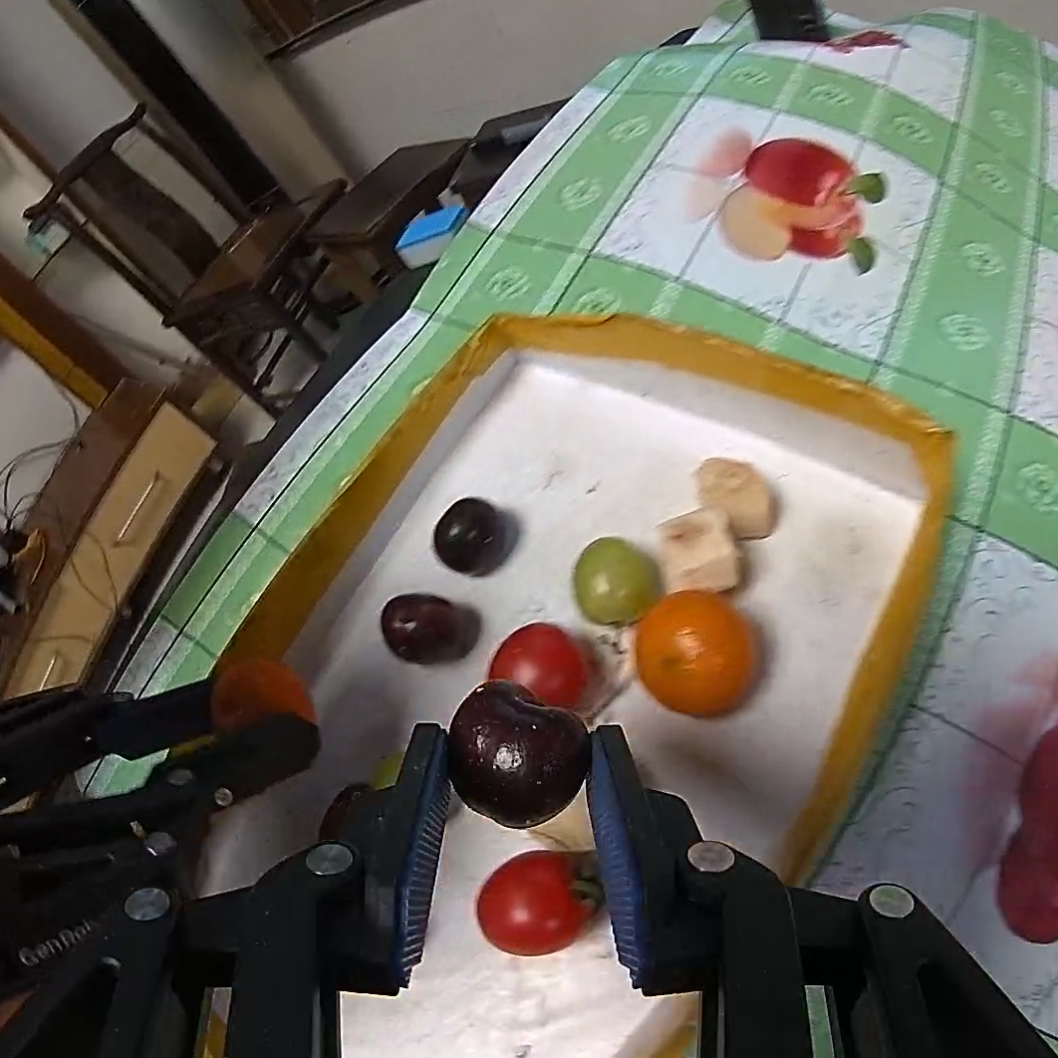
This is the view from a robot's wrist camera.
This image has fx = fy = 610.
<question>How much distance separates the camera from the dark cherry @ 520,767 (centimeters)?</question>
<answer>10.9</answer>
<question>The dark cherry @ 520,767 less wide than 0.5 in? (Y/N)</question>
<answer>N</answer>
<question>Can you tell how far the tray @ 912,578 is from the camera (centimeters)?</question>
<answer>14.0</answer>
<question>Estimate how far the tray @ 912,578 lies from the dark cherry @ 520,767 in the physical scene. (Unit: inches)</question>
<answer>4.6</answer>
